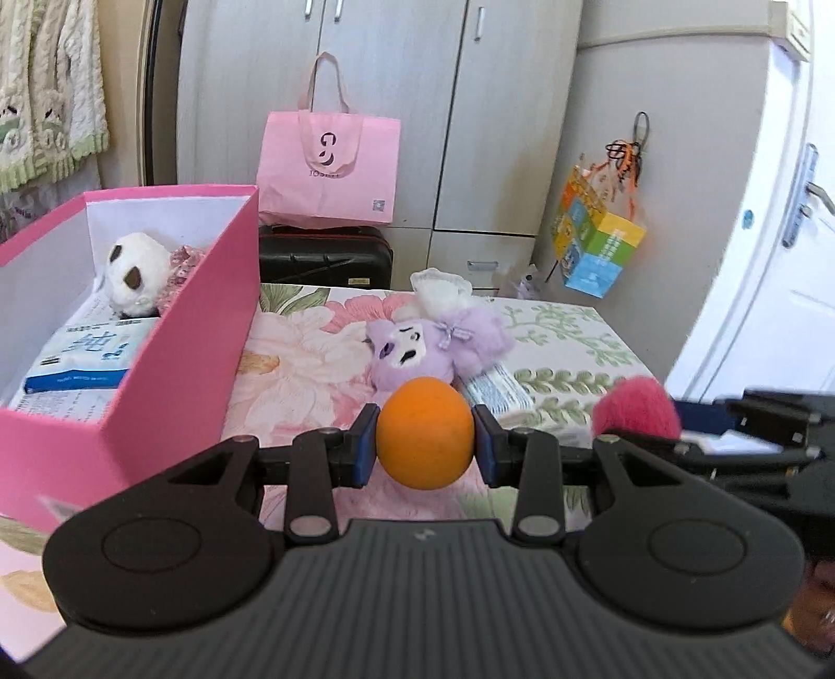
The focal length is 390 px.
Query: Between the smooth orange ball and the blue-and-white tissue pack, which is further from where the shot was taken?
A) the smooth orange ball B) the blue-and-white tissue pack
Result: B)
Query: Compute the norm of the vector from the blue-and-white tissue pack at [103, 352] to the lilac plush toy at [465, 342].
A) 184 mm B) 127 mm C) 267 mm
Result: C)
Query: How wide does the hand have to open to take the smooth orange ball?
A) 70 mm B) 141 mm C) 17 mm D) 34 mm
Result: D)
Query: which is deeper the lilac plush toy or the pink cardboard box
A) the pink cardboard box B) the lilac plush toy
Result: B)
